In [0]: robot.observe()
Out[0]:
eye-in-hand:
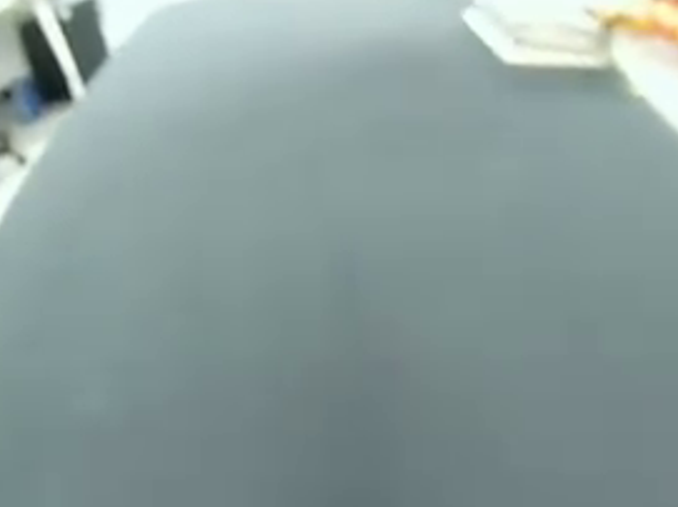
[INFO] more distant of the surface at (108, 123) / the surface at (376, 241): The surface at (108, 123)
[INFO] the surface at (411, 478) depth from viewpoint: 0.232 metres
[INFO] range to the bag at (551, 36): 0.587 metres
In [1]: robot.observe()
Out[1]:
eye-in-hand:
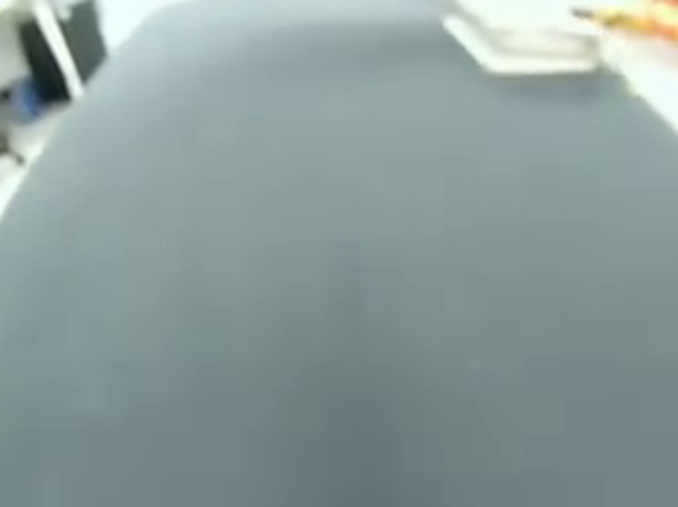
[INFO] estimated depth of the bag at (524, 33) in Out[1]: 0.564 metres
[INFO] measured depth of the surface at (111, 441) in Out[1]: 0.261 metres
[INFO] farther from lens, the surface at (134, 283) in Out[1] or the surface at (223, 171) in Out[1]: The surface at (223, 171) in Out[1]
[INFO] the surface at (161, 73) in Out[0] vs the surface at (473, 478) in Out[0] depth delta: 0.423 metres
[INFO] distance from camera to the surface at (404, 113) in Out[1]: 0.494 metres
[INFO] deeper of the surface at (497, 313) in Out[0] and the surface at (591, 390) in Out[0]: The surface at (497, 313) in Out[0]
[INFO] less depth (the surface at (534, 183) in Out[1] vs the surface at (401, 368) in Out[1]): The surface at (401, 368) in Out[1]
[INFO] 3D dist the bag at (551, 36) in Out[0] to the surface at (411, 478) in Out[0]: 0.567 metres
